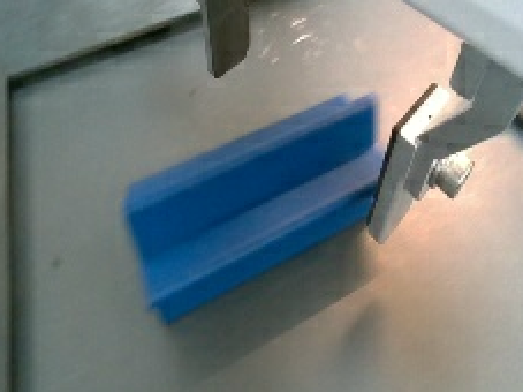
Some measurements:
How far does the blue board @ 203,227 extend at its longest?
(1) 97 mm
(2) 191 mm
(1) 97 mm
